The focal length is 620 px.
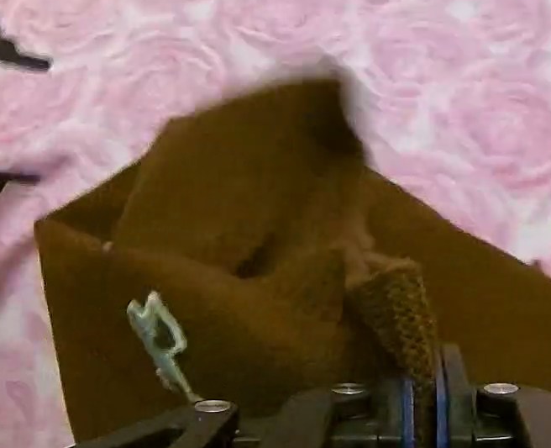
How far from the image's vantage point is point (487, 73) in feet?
1.267

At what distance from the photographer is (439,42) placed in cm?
40.4

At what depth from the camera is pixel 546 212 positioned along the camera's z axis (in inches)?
13.26

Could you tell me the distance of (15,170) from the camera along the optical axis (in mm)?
419

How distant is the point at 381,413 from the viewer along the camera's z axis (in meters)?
0.098

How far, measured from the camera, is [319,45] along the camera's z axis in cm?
41.8

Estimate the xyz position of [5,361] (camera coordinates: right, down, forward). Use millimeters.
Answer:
(-170, 84, 354)

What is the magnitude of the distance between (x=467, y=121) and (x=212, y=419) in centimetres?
32.7

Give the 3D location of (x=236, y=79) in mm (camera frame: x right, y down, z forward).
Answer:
(-28, -97, 415)

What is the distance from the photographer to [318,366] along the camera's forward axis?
5.26 inches

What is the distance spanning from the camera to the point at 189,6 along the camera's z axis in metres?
0.460

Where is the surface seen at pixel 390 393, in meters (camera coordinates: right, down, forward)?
(0.019, 0.029, 0.102)

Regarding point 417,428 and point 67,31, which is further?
point 67,31

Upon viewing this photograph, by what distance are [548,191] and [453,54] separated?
4.68 inches

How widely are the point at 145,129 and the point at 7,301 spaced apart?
0.145 metres

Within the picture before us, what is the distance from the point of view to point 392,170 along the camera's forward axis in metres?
0.367

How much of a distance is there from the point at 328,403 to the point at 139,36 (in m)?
0.416

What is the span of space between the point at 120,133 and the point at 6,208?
0.097m

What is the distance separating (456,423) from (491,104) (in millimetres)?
324

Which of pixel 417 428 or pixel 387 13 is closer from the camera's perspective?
pixel 417 428
